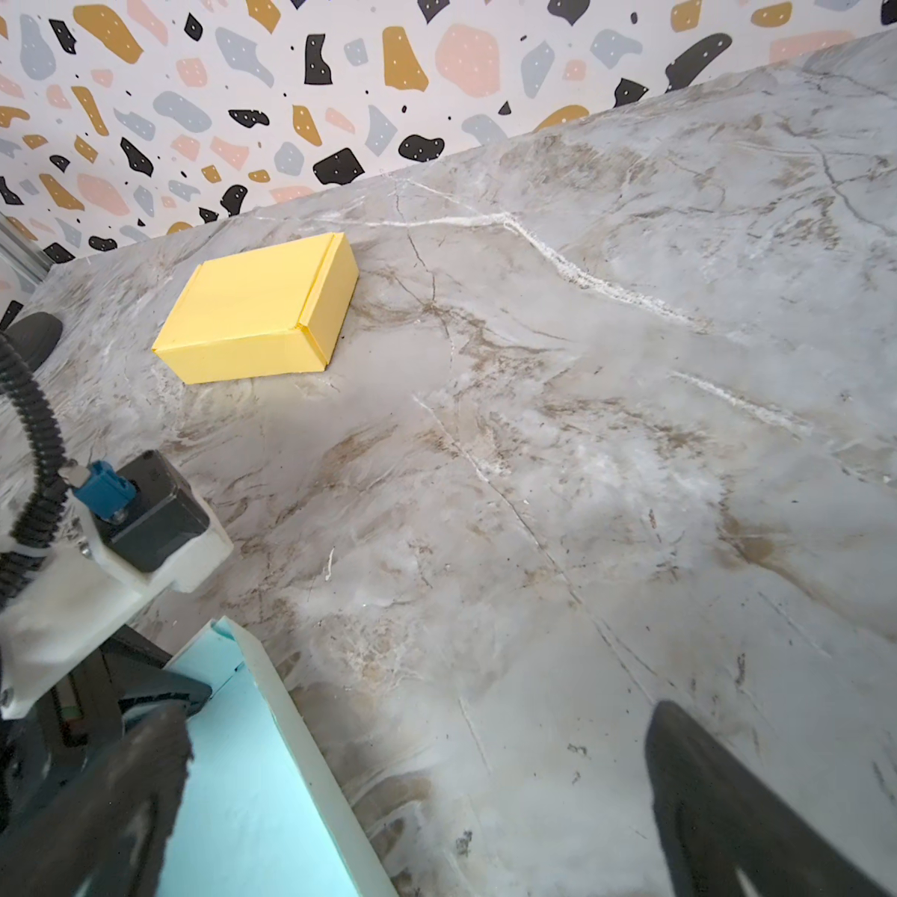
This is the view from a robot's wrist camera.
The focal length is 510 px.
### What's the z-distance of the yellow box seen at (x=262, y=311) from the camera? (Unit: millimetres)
387 millimetres

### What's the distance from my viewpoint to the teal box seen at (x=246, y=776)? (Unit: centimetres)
24.9 centimetres

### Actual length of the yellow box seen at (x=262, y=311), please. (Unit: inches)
6.6 inches

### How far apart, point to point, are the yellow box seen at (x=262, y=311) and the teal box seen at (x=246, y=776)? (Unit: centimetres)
28.6 centimetres

